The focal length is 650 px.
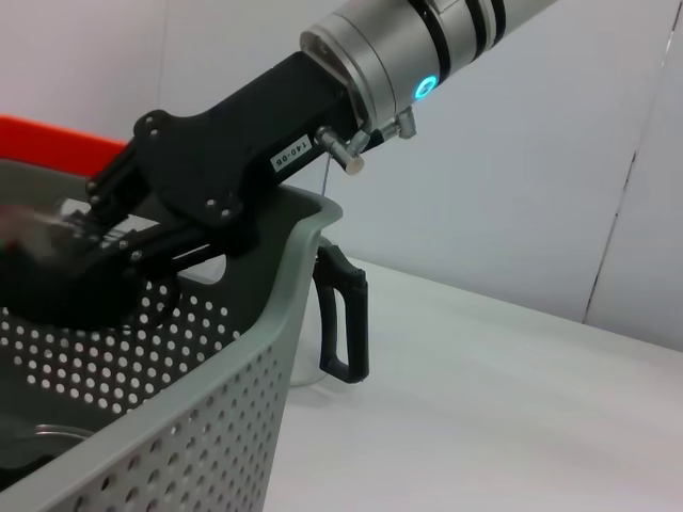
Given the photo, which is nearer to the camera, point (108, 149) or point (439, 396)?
point (108, 149)

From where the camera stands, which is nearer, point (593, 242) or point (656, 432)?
point (656, 432)

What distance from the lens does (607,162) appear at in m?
0.805

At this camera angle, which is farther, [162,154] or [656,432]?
[656,432]

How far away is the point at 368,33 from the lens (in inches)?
11.76

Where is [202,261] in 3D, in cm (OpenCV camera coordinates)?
(-6.9, 0.1, 33.9)

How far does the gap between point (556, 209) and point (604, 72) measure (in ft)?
0.567

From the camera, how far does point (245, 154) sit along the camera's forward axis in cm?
30.0

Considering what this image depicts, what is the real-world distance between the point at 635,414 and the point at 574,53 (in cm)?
43.3

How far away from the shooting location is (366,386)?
558 mm

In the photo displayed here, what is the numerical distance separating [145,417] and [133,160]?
191 millimetres

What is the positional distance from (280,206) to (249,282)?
0.045 metres

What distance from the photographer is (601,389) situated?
64.4cm

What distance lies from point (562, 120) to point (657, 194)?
0.145 metres

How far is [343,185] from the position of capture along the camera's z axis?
91.9 cm

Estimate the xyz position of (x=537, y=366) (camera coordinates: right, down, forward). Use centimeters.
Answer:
(20.8, 10.9, 67.2)

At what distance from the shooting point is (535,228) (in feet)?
2.788

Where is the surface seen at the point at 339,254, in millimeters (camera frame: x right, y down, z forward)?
(4, -5, 507)

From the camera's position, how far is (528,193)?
2.763ft

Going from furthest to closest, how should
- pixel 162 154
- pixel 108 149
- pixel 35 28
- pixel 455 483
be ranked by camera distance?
pixel 35 28 > pixel 455 483 > pixel 108 149 > pixel 162 154

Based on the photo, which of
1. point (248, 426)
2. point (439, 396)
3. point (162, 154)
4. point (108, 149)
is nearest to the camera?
point (248, 426)

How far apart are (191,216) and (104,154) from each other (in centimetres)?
9.4

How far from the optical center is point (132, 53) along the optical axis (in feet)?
2.280
